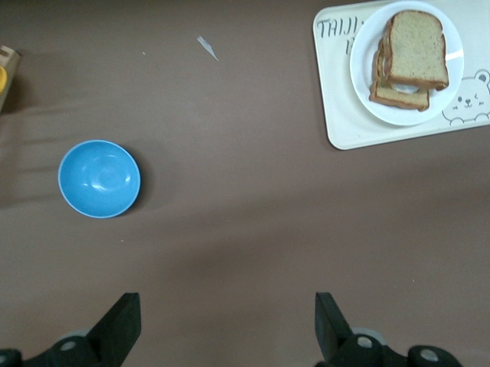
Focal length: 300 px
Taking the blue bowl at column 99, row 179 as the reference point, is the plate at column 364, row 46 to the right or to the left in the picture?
right
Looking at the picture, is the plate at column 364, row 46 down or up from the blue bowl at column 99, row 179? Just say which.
up
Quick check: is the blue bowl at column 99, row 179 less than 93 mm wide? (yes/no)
no
